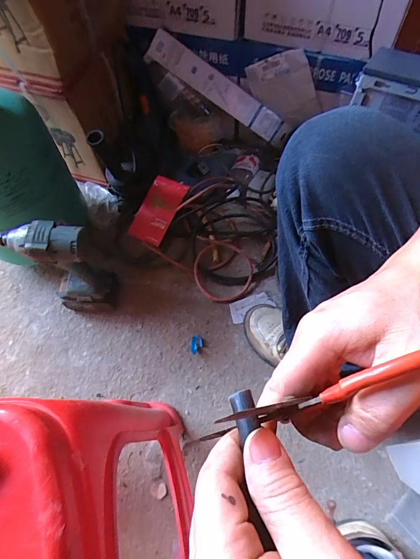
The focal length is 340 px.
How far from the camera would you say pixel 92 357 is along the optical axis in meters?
0.687

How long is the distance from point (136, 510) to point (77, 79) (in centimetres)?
81.2

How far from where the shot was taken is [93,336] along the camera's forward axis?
2.324ft

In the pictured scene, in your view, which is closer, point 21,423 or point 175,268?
point 21,423

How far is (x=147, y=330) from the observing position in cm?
71.3

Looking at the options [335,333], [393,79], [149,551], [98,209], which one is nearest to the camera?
[335,333]

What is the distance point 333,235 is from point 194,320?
445mm

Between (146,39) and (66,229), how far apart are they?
0.543m

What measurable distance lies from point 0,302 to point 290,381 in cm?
77.3

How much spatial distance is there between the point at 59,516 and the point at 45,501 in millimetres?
12

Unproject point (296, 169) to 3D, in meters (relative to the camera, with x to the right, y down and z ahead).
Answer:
(0.080, -0.101, 0.310)

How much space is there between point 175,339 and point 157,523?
317 mm

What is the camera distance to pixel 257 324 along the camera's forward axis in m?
0.652

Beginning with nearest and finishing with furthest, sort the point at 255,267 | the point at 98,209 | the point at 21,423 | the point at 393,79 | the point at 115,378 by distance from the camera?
the point at 21,423
the point at 393,79
the point at 115,378
the point at 255,267
the point at 98,209

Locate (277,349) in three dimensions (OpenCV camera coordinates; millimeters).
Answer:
(122, 127, 610)

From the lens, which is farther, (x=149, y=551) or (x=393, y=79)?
(x=149, y=551)

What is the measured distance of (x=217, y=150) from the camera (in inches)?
35.02

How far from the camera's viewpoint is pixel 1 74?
2.207ft

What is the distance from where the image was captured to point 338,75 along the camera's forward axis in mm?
727

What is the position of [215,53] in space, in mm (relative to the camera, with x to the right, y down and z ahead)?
(13, -517, 770)

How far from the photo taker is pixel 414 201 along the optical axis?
28.5 centimetres

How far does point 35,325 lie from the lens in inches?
28.71

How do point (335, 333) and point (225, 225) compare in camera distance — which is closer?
point (335, 333)
